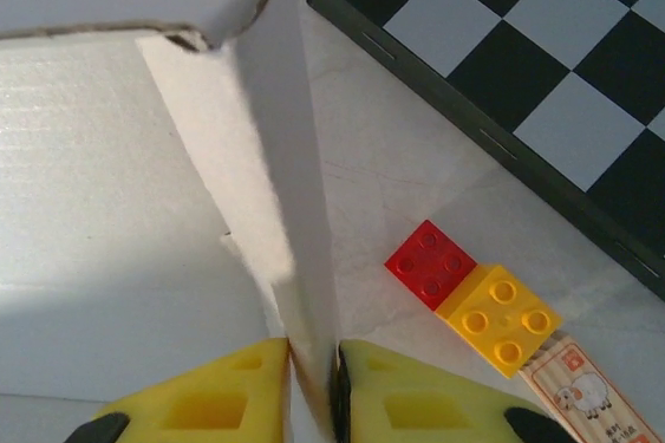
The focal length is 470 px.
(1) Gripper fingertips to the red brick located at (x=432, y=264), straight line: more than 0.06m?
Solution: yep
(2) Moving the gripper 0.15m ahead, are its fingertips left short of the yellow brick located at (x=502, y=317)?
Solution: nope
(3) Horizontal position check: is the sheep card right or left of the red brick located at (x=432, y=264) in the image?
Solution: right
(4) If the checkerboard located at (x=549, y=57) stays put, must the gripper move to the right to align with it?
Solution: yep
